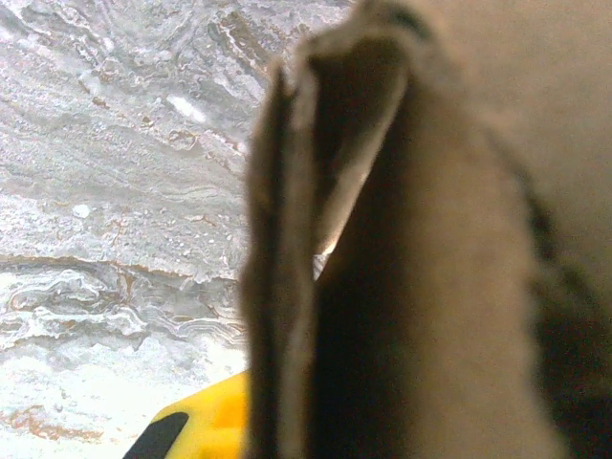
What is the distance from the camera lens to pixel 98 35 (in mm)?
278

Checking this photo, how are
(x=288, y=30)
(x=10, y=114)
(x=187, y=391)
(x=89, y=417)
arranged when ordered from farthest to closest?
1. (x=288, y=30)
2. (x=187, y=391)
3. (x=89, y=417)
4. (x=10, y=114)

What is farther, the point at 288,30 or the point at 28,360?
the point at 288,30

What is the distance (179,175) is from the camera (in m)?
0.308

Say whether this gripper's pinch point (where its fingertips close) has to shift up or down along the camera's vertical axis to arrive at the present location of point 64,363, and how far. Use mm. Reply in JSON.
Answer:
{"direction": "down", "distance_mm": 65}

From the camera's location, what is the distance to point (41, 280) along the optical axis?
268mm

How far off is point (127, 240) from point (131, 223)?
0.014 metres

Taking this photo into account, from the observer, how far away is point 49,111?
0.266 metres

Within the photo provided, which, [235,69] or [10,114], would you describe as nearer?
[10,114]

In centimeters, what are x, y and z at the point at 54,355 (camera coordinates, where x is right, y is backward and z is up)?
(-18.8, -27.3, -9.2)

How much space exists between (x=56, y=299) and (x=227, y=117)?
195 millimetres

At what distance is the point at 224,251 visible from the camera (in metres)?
0.328

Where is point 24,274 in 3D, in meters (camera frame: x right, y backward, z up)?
(-0.203, -0.263, -0.032)

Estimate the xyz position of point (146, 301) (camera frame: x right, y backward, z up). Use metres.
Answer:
(-0.132, -0.301, -0.058)

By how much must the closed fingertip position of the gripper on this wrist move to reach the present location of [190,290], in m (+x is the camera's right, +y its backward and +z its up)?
(-0.102, -0.223, -0.016)

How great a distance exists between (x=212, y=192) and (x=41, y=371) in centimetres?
18.3

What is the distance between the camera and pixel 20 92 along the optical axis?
0.258 m

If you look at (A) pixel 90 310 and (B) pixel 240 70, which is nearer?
(A) pixel 90 310

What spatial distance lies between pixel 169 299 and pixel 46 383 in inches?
4.01

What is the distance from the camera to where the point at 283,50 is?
1.133 feet

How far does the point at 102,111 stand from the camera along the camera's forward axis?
0.281 metres

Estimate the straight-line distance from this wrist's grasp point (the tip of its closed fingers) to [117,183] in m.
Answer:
0.256

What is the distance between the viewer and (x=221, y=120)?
0.322 meters

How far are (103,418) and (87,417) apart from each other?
11 millimetres

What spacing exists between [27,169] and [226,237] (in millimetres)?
151

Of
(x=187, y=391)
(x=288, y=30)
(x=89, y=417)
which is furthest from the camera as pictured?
(x=288, y=30)
